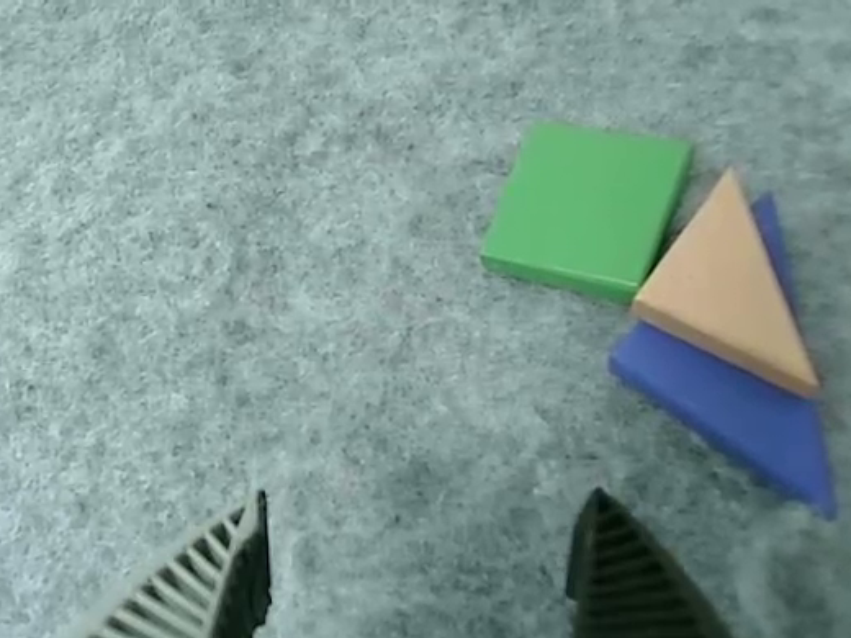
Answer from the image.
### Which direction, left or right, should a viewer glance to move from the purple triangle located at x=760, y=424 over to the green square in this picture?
Left

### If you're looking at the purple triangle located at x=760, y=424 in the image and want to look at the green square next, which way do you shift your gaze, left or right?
Left

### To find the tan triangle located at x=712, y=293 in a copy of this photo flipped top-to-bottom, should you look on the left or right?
Right

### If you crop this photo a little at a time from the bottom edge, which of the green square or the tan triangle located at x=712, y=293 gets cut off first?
The tan triangle

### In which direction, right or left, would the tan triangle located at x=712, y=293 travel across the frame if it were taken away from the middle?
Right

